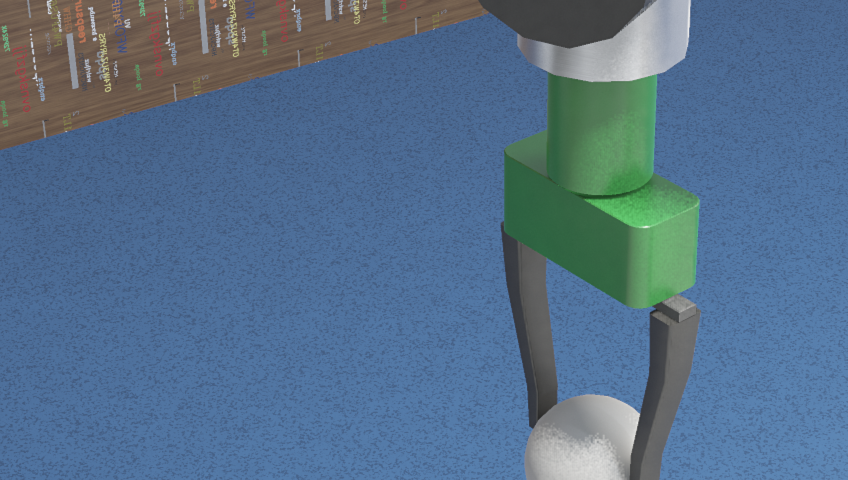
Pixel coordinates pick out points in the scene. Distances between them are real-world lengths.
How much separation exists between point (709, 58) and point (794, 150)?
0.368m

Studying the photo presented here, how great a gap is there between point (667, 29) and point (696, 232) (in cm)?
10.1

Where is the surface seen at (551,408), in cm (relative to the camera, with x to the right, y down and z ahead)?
(6.3, 8.3, 108.4)

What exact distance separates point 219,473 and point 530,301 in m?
1.901

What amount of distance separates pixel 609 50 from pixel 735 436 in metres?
2.099

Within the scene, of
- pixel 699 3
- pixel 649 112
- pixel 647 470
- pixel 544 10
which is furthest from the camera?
pixel 699 3

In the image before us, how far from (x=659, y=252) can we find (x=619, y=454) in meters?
0.128

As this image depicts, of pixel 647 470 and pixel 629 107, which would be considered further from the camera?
pixel 647 470

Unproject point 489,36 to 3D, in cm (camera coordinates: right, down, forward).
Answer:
(12.1, -37.6, 406.7)

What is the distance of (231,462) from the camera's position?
9.664ft

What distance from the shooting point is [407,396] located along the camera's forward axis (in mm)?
3069

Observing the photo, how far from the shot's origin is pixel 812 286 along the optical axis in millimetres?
3292

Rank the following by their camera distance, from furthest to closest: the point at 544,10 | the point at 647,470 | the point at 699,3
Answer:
1. the point at 699,3
2. the point at 647,470
3. the point at 544,10

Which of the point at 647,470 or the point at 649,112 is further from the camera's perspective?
the point at 647,470

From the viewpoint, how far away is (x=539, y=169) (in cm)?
100.5

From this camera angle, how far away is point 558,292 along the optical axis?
3.295 metres

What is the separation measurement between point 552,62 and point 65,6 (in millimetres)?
2829

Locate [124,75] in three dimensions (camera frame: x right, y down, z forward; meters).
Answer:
(-0.516, -0.283, 3.792)

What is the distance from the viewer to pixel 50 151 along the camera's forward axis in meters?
3.719

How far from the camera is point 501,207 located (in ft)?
11.545

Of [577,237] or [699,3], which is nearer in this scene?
[577,237]

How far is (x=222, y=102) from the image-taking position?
386.1 cm

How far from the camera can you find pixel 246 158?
3681 mm
